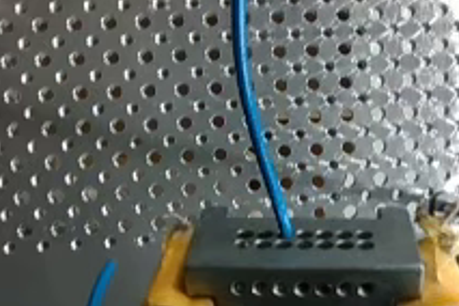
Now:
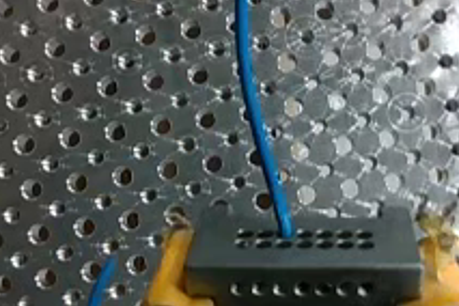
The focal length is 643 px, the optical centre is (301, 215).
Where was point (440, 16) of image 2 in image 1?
out of view
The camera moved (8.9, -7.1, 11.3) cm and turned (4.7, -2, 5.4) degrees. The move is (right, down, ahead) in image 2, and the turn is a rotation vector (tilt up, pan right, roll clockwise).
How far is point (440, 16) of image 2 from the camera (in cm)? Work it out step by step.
In image 1: out of view, so can't triangulate
Depth by eye ≈ 29.4 cm
